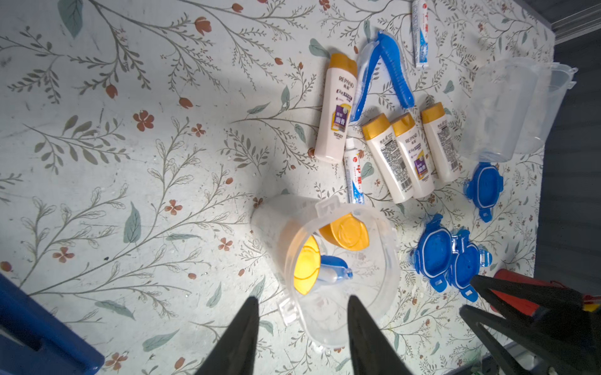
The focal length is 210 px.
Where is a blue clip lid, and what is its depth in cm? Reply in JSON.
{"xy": [433, 254], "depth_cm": 36.6}
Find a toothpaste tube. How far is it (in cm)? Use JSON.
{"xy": [418, 44], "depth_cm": 31.4}
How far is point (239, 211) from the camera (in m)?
0.230
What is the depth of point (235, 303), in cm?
23.4
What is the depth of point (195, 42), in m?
0.205
